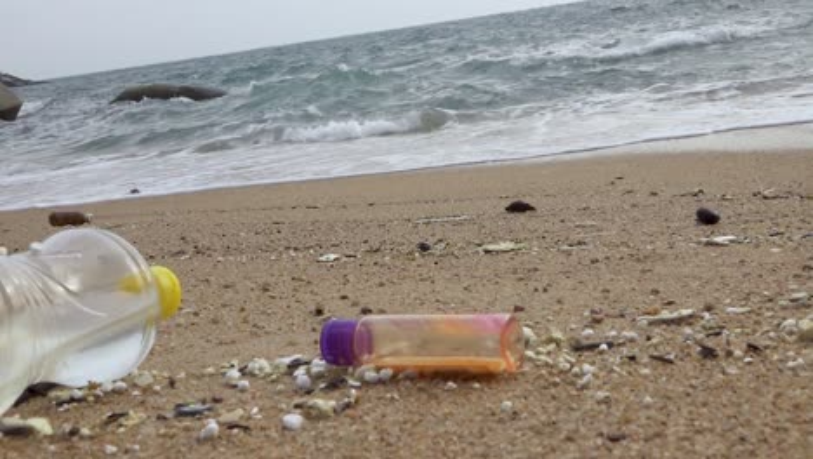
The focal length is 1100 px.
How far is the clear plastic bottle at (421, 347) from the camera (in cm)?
71.8
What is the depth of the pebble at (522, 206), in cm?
148.6
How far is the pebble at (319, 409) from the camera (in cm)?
66.3
